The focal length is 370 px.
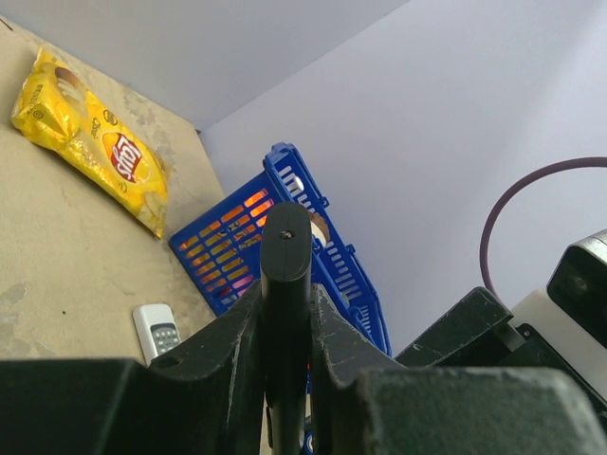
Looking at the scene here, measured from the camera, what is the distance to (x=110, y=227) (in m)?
0.46

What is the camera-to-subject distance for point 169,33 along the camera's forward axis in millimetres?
616

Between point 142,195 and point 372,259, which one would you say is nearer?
point 142,195

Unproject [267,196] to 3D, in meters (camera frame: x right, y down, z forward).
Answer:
(-0.056, -0.046, 0.502)

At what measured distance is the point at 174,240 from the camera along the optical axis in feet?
1.82

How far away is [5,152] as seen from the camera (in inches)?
14.66

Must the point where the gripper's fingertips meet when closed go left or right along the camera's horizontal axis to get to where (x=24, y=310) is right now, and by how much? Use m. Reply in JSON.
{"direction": "left", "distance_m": 0.238}

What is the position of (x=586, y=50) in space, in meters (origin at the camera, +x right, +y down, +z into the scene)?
(0.560, -0.364, 0.740)

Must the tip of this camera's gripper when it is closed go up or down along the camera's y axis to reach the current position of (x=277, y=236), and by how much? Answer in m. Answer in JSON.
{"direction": "up", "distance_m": 0.023}

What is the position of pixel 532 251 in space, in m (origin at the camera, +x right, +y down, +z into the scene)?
(0.454, 0.043, 0.746)

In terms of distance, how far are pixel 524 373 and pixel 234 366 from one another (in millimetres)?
60

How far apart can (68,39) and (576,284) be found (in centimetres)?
68.0

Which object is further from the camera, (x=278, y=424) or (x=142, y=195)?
(x=142, y=195)

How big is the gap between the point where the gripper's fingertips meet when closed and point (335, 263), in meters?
0.65

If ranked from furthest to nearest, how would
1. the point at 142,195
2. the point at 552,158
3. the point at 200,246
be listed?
the point at 552,158, the point at 200,246, the point at 142,195

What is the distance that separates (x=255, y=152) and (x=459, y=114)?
474mm

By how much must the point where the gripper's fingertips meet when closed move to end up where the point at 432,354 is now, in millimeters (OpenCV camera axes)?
(69, 37, 36)

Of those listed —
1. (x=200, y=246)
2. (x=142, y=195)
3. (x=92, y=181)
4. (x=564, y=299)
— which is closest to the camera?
(x=564, y=299)

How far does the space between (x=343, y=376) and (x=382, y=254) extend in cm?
77.4

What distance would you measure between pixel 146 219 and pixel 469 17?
0.79 meters

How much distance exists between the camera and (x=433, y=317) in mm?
787

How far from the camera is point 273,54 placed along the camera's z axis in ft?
2.61

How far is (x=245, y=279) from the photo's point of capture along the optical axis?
554 mm

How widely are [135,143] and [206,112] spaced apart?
0.35 meters

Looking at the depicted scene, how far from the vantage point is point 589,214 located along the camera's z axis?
0.72m

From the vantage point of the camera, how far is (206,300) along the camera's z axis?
58.1cm
